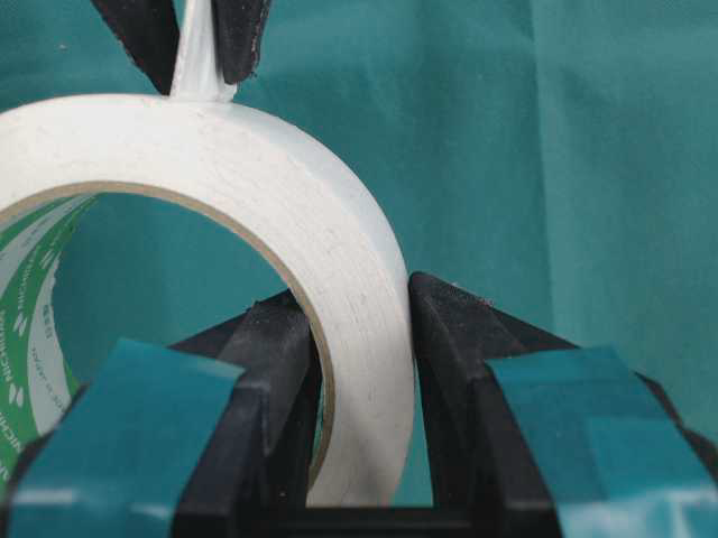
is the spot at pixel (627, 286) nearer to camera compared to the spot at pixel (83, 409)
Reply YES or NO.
NO

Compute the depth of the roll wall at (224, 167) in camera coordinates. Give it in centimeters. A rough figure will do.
12 centimetres

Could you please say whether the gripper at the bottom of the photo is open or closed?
Partly closed, around the roll's wall.

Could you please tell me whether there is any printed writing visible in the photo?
Yes, there is printed writing on a green and white surface at the left.

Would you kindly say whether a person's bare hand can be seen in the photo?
No, there is no bare hand in view.

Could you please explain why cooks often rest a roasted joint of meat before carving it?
Resting lets the juices settle, so less liquid runs out when the meat is cut.

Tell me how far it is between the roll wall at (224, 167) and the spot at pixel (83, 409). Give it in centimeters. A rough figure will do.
5 centimetres

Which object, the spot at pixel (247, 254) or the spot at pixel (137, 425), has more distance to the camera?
the spot at pixel (247, 254)

